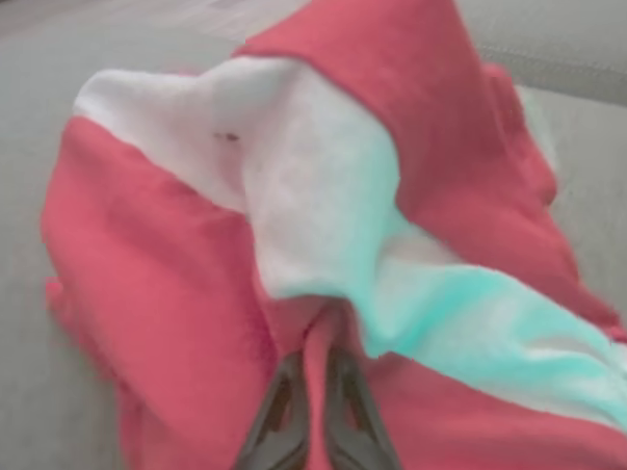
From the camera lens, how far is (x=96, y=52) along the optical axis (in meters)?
0.44

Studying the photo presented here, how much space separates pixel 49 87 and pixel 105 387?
28.1cm

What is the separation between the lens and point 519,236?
113 mm

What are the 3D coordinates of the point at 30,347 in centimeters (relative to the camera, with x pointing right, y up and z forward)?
(-10.5, -4.1, 18.4)

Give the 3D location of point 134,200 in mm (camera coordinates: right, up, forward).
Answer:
(-42, 8, 124)

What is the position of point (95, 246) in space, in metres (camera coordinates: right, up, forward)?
(-0.053, -0.003, 0.125)

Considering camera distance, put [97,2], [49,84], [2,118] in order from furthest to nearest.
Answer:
[97,2]
[49,84]
[2,118]

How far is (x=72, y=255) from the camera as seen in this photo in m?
0.13

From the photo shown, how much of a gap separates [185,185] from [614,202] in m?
0.19

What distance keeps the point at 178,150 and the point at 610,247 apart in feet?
0.55

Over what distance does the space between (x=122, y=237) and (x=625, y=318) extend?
6.38 inches

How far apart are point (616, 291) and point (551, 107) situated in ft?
0.56

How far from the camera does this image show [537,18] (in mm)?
533

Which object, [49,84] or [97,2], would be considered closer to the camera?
[49,84]

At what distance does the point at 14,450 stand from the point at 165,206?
0.337ft

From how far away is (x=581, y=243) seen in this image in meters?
0.20

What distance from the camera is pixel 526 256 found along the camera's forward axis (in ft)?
0.36

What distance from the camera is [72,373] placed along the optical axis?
173 mm

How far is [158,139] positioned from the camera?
5.19 inches

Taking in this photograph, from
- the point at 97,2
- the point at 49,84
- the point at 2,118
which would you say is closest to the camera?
the point at 2,118

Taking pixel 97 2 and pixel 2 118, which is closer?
pixel 2 118

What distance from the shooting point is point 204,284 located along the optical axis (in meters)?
0.11
